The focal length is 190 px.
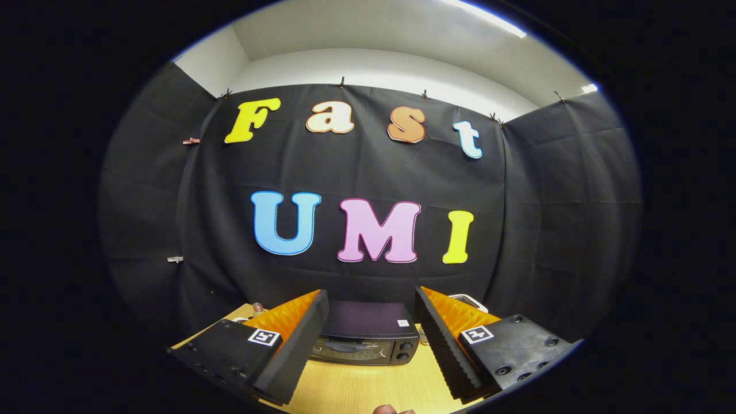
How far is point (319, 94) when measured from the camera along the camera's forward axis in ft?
2.66

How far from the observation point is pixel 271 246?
73.1 cm

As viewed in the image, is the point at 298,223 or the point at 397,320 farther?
the point at 298,223

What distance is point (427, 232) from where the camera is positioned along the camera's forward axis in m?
0.83

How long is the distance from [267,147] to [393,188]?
26.08 inches

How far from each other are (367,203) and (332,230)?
0.665 ft

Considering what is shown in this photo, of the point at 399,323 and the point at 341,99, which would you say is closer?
the point at 399,323

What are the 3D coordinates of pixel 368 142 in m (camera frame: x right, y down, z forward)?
(-0.024, -0.361, 0.816)

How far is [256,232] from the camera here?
725mm

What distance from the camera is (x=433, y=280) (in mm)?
815

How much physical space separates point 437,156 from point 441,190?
0.20 meters

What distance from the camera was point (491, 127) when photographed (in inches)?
37.63

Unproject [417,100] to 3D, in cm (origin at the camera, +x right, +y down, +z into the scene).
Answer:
(26.0, -73.4, 88.1)

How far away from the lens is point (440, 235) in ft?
2.74

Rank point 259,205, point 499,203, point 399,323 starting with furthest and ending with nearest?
point 499,203
point 259,205
point 399,323

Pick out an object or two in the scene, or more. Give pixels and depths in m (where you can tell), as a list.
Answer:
- wooden table (368, 388)
- dark toaster oven (368, 336): 0.368 m

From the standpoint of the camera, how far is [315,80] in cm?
82.7

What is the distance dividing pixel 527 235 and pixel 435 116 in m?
0.97
